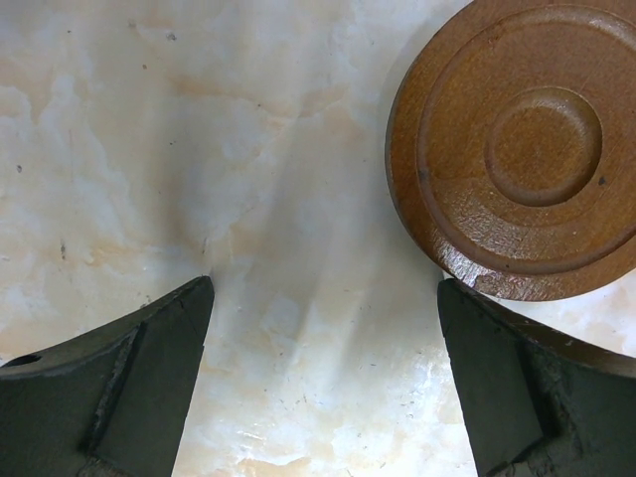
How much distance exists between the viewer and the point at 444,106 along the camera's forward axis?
0.132 meters

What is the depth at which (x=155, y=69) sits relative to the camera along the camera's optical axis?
0.453 ft

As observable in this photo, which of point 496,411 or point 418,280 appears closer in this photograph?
point 496,411

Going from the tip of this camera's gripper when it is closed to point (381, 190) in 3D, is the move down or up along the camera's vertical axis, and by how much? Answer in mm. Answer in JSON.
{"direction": "up", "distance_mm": 37}

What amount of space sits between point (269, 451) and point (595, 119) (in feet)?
0.591

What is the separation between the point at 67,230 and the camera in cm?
15.0

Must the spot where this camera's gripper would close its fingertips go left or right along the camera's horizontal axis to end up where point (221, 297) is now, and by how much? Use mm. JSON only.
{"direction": "left", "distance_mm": 41}

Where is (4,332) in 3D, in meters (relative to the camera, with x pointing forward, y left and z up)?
(0.158, 0.131, -0.038)

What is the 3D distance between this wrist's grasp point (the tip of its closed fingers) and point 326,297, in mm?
6

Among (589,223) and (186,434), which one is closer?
(589,223)

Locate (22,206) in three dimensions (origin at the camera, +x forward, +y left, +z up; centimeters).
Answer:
(14.8, 11.6, 1.3)

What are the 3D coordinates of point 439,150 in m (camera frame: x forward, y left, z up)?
(0.135, -0.041, 0.031)

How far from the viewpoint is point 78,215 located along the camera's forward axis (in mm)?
148

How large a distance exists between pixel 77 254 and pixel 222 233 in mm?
59

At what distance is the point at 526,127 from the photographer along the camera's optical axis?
13.4 centimetres

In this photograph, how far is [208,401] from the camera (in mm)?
163

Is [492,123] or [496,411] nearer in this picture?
[496,411]

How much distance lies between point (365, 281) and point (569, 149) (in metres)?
0.087

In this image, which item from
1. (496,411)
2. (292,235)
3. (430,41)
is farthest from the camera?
(292,235)

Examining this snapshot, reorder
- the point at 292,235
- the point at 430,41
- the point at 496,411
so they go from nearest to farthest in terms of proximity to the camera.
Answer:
the point at 496,411, the point at 430,41, the point at 292,235

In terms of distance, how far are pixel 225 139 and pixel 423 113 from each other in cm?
7.2

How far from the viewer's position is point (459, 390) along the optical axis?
0.416 ft

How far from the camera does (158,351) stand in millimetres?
103

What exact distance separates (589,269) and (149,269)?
0.544ft

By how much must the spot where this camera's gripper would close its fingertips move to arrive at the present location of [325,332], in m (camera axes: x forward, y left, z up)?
(0.007, 0.000, -0.018)

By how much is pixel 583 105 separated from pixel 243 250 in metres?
0.131

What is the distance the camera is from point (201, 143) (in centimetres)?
14.3
